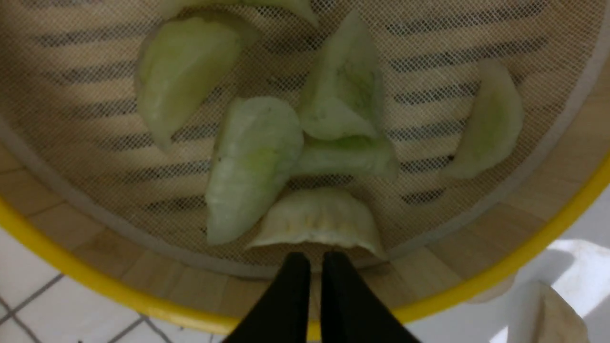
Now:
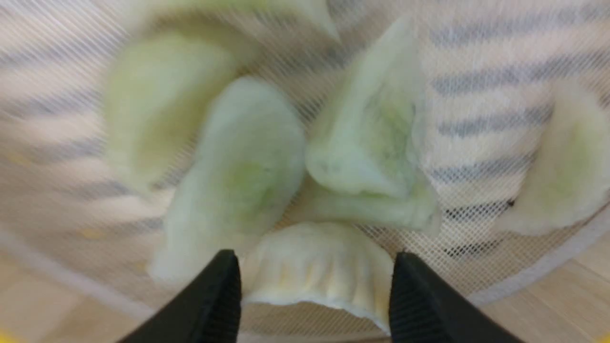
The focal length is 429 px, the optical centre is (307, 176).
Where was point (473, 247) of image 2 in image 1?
[422, 193]
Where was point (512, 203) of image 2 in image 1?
[451, 157]
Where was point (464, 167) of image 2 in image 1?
[413, 128]
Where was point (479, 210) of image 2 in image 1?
[426, 163]
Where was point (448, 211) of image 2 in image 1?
[402, 164]
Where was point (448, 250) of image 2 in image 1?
[402, 196]
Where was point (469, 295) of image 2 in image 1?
[420, 234]
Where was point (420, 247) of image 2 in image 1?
[380, 193]
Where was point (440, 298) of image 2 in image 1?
on the gripper
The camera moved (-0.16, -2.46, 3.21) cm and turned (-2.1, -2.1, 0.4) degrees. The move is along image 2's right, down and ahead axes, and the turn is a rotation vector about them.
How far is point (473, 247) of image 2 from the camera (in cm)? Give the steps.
Match in image 1: (422, 193)
Lens distortion: small
With the camera's turn undone = (422, 193) rotated by (2.1, 2.1, -0.4) degrees = (439, 176)
Shift in y = 176 - 247 = -71 px
Pixels from centre = 176 - 176 = 0 px
Depth = (focal length * move down - pixels from centre * move ahead) / shift = (429 * (-2.46) - 0 * 3.21) / (-71) = (-1055.34 - 0) / (-71) = -1055.34 / (-71) = 14.9 cm
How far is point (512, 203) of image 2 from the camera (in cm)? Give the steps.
Match in image 1: (451, 157)
Lens distortion: small
With the camera's turn undone = (451, 157) rotated by (2.1, 2.1, -0.4) degrees = (469, 140)
Shift in y = 140 - 203 = -63 px
Pixels from centre = 140 - 176 = -36 px
Depth = (focal length * move down - pixels from centre * move ahead) / shift = (429 * (-2.46) - (-36) * 3.21) / (-63) = (-1055.34 - (-115.56)) / (-63) = -939.78 / (-63) = 14.9 cm
